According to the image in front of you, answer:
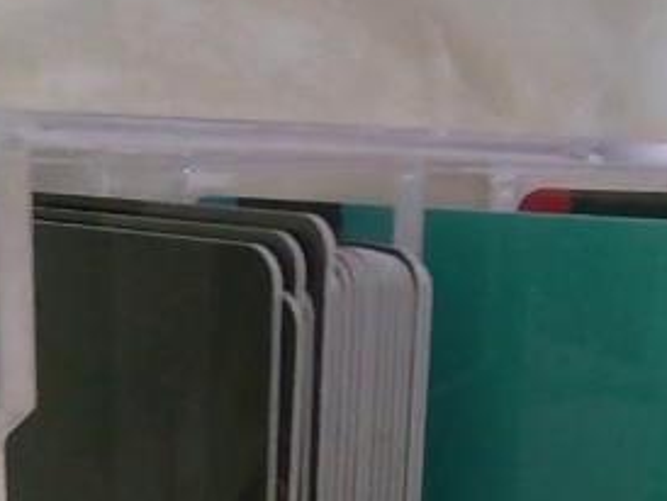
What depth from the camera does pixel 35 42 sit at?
0.119 m

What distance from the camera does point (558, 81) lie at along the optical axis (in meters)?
0.151

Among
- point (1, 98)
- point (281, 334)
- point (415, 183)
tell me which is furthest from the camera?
point (415, 183)

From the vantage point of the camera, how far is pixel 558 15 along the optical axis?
150 millimetres

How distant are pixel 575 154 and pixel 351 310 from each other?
0.090 m

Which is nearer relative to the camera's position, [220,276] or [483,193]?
[220,276]

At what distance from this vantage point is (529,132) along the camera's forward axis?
0.150 meters

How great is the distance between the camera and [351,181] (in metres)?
0.138

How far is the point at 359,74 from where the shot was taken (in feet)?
0.449

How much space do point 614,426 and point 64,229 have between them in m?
0.055

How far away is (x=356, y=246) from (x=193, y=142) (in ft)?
0.190

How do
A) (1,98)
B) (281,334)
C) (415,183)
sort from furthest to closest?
(415,183)
(1,98)
(281,334)

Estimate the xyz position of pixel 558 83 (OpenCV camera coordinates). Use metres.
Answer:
(0.034, -0.025, 0.151)

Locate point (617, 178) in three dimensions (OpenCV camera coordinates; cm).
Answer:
(4.5, -1.1, 15.7)

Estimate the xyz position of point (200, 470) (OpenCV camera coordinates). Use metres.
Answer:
(-0.011, 0.018, 0.079)

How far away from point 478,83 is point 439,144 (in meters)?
0.011

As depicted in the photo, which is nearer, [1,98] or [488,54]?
[1,98]

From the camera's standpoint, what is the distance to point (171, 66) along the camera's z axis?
12.6cm

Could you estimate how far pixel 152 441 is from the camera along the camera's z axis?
0.084 metres

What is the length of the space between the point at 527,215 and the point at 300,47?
0.057m

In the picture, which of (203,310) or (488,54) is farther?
(488,54)

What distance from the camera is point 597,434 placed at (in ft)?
0.275

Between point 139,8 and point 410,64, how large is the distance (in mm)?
40
